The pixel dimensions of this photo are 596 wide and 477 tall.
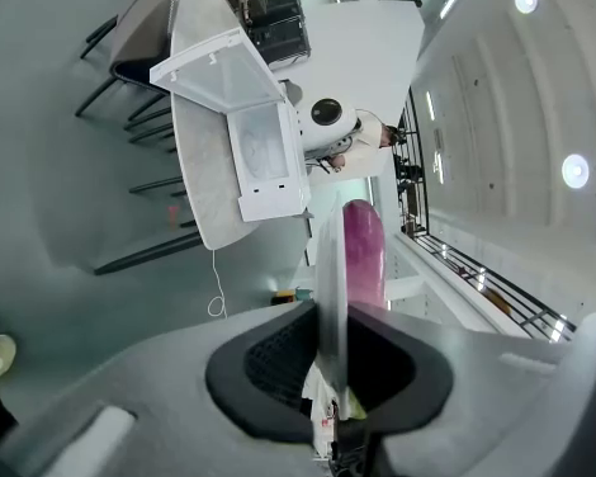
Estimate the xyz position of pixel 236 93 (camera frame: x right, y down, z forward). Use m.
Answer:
(-0.197, -0.418, 0.465)

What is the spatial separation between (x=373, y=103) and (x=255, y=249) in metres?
3.15

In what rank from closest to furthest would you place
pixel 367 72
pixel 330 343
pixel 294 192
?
pixel 330 343
pixel 294 192
pixel 367 72

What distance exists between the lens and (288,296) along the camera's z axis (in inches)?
116.29

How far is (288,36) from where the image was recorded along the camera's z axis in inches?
80.30

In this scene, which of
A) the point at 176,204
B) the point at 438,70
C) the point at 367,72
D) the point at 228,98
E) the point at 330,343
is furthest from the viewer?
the point at 438,70

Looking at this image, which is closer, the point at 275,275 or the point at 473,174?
the point at 275,275

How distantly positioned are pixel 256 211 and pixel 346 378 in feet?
2.21

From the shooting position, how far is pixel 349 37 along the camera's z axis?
2287mm

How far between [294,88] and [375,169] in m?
2.15

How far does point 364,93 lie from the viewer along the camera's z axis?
2658 mm

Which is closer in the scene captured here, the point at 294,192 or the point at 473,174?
the point at 294,192

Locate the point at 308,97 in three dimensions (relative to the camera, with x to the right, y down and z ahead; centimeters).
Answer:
(12.2, -246.5, 281.0)

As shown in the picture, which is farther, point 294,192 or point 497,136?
point 497,136

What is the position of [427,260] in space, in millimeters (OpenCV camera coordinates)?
(2368, 477, 3063)

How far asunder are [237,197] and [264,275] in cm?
210.2

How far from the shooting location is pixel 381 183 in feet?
14.10

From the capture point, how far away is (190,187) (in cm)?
47.7

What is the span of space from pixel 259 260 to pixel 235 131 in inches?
82.40

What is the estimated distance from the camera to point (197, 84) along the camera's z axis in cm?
35.9

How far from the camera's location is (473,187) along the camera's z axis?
3.93 meters

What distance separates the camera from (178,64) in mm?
268

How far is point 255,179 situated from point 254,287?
188.7 centimetres
